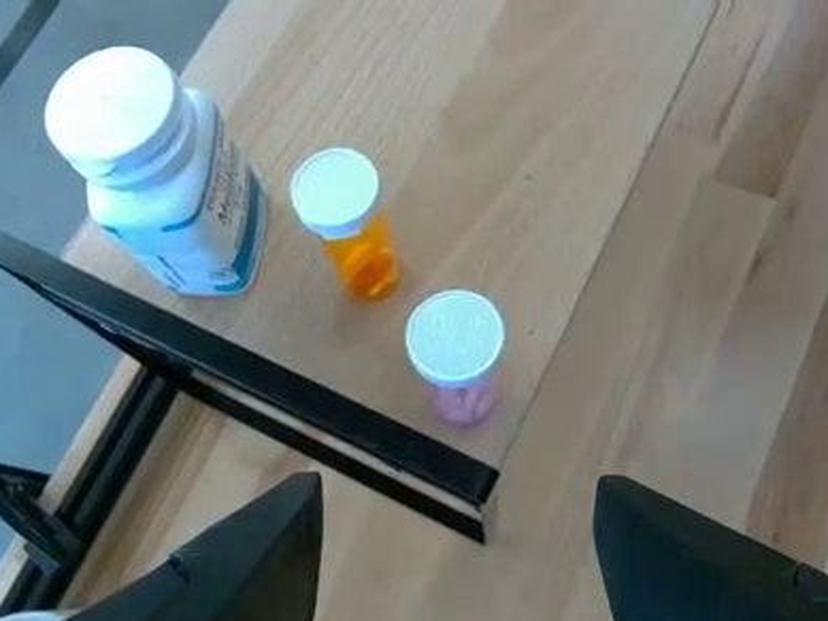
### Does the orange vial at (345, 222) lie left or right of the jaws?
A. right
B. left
B

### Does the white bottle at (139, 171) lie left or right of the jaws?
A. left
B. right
A

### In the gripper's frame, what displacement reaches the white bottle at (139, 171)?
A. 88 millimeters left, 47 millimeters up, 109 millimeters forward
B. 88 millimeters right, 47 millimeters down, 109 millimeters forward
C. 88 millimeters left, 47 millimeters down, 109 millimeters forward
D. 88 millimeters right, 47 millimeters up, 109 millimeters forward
A

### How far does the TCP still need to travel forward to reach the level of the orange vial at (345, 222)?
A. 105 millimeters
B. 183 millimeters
A

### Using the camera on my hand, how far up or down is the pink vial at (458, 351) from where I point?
2 millimeters up

